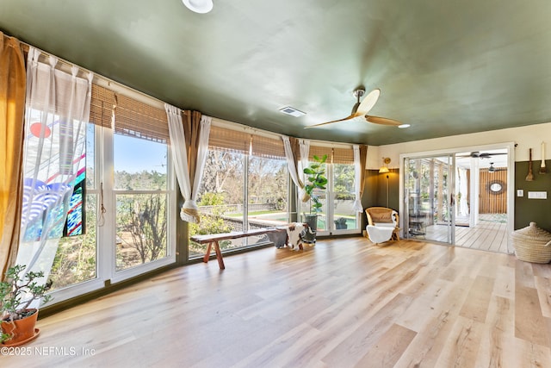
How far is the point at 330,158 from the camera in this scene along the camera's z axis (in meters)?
5.58

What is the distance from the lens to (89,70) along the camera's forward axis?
2.37 meters

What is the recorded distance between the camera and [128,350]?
171 cm

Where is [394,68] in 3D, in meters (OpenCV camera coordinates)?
(1.19, -1.15, 2.23)

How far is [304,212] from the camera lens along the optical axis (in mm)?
5316

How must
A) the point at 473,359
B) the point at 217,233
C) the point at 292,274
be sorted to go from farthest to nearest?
1. the point at 217,233
2. the point at 292,274
3. the point at 473,359

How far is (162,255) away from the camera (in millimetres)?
3348

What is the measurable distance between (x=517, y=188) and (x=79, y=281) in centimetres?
703

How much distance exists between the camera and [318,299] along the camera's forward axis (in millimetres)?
2500

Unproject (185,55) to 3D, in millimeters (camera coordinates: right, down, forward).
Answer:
(-823, -1173, 2051)

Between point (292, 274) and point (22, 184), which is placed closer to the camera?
point (22, 184)

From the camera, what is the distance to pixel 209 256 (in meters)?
3.85

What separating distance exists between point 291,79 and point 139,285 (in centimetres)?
312

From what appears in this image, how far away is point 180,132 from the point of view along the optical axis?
3.34 m

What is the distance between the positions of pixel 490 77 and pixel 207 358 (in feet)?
12.3

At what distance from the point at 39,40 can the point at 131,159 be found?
1377 mm

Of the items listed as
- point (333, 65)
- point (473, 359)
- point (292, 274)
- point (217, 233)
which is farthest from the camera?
point (217, 233)

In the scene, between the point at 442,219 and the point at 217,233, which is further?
the point at 442,219

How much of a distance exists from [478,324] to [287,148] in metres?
3.89

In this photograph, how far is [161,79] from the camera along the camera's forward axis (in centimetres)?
252

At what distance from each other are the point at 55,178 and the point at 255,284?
2358 millimetres

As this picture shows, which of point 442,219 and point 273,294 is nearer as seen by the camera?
point 273,294

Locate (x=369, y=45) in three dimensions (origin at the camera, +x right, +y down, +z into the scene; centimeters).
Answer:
(79, -116, 188)
